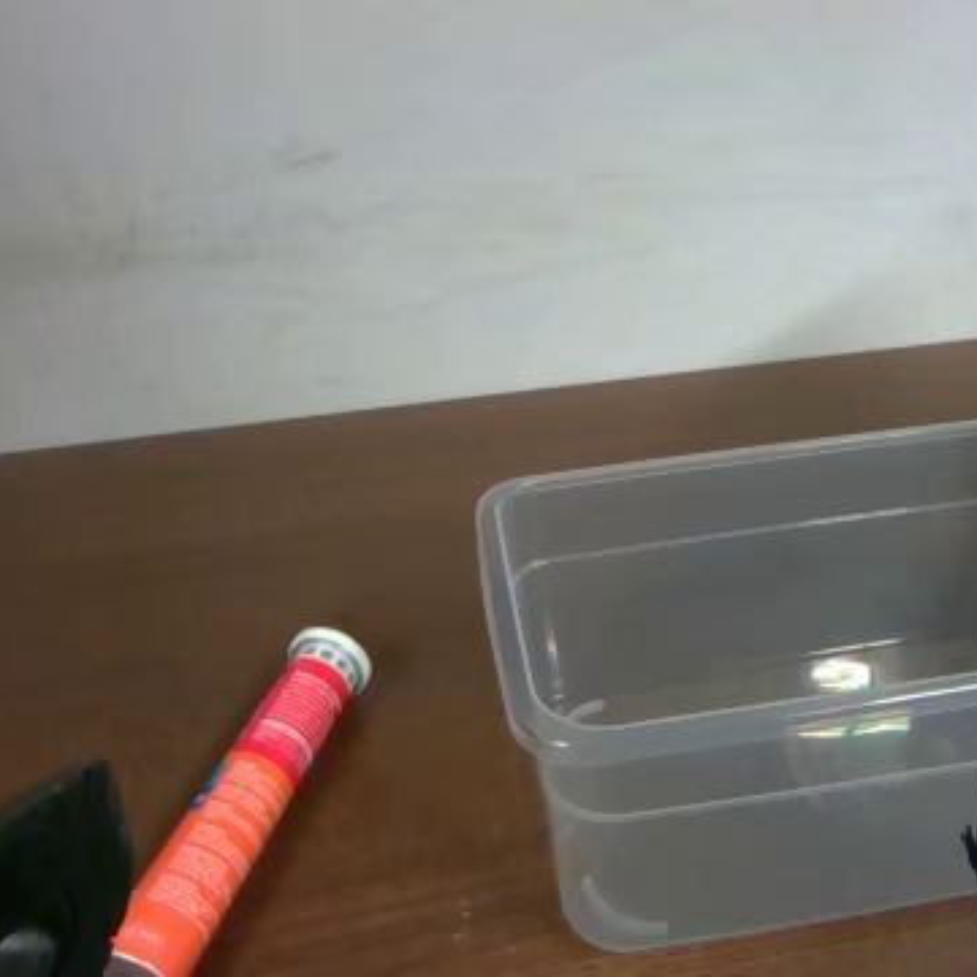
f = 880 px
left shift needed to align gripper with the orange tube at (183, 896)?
yep

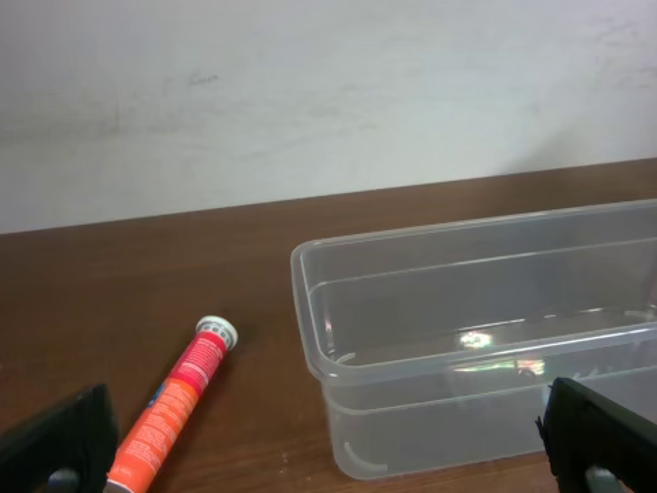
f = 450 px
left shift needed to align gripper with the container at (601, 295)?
nope

